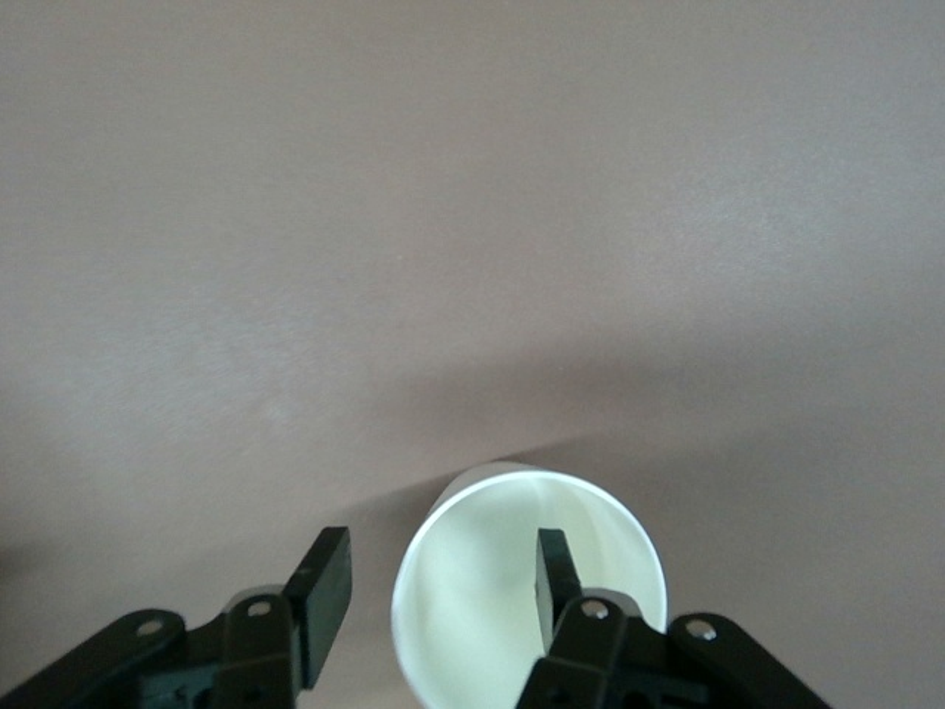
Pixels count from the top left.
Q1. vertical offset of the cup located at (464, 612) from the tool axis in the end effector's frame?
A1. 3.9 cm down.

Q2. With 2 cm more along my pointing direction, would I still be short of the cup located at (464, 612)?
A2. Yes.

